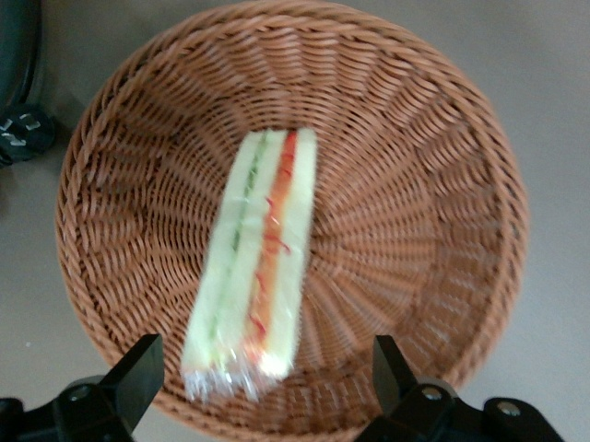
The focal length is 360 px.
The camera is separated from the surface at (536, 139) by 10in.
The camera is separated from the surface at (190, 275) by 11in.
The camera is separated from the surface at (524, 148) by 10in.
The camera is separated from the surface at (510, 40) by 9in.
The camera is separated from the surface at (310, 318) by 11in.
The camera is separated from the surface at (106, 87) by 8in.
